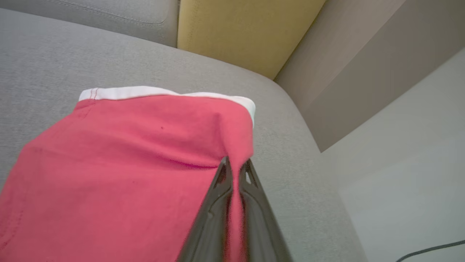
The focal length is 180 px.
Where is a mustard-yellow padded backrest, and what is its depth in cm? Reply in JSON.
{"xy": [242, 32], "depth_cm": 41.8}
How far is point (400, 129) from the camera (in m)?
0.458
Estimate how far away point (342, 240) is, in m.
0.251
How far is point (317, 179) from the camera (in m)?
0.306
